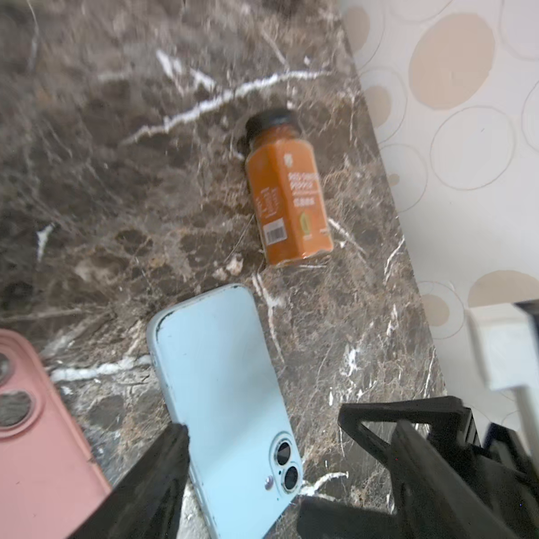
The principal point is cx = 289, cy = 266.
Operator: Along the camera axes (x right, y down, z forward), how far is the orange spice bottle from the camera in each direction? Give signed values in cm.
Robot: -0.5, -7.0, 21.3
